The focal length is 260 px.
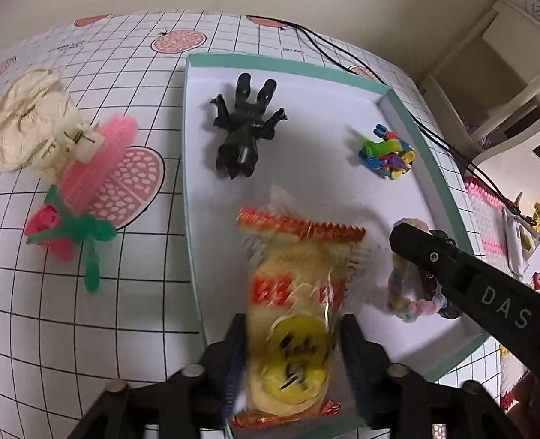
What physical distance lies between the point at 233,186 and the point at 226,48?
0.668ft

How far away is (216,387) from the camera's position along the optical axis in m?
0.069

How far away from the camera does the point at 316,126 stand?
0.230 m

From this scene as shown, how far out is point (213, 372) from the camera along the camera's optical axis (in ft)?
0.246

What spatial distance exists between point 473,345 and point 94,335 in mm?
284

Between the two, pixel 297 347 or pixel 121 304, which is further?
pixel 121 304

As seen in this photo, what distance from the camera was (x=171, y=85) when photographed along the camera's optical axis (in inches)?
8.37

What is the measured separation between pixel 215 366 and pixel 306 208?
130mm

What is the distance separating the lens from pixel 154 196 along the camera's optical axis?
6.40 inches

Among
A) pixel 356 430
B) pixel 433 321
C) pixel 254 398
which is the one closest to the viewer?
pixel 254 398

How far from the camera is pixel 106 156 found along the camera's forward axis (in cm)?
14.5

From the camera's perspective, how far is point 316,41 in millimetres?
332

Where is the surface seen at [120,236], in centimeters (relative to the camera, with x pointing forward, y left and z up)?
(14.5, 9.4, -0.8)

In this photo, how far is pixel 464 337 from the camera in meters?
0.176

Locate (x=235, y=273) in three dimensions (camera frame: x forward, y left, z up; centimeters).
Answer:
(15.3, 2.1, -3.1)

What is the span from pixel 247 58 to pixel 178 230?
0.172m

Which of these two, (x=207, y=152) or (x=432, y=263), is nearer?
(x=432, y=263)

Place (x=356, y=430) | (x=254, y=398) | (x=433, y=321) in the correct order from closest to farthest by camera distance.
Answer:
(x=254, y=398), (x=356, y=430), (x=433, y=321)

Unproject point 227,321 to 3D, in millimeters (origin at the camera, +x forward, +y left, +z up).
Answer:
(140, 25, -57)

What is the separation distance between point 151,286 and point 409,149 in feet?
0.727

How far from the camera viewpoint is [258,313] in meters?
0.100

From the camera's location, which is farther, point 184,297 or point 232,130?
point 232,130

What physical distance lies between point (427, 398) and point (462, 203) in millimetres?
295
